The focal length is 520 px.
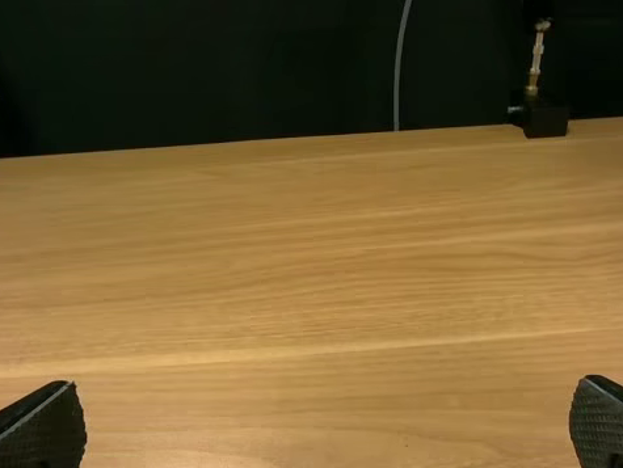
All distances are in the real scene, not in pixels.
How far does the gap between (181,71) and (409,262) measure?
430 millimetres

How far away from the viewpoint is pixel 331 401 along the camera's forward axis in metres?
0.277

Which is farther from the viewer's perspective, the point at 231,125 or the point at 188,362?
the point at 231,125

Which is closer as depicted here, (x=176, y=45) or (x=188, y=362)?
(x=188, y=362)

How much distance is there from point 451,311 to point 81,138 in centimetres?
57.2

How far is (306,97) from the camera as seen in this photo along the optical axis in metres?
0.679

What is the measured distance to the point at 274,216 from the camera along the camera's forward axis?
1.477ft

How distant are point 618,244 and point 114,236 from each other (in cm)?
40.4

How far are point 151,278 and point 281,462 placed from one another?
0.187 meters

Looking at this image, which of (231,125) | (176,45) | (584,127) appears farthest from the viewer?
(231,125)

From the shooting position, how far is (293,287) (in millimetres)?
364

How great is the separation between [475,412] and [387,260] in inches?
5.64

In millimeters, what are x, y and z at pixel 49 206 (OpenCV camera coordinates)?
(-252, -27, 493)

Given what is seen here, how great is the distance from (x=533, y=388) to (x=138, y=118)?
58.9cm

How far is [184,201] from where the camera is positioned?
0.487 meters

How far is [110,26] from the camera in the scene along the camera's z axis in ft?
2.047

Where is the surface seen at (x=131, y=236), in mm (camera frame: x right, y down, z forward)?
(-152, 2, 436)

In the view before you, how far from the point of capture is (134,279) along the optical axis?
1.258 feet

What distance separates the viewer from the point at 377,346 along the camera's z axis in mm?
310

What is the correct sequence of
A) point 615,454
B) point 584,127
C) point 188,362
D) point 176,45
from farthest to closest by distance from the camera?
point 176,45 → point 584,127 → point 188,362 → point 615,454

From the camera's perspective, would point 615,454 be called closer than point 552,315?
Yes

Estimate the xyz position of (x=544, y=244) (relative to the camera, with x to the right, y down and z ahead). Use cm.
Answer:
(17.9, 0.8, 39.0)

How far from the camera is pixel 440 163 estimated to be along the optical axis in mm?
523
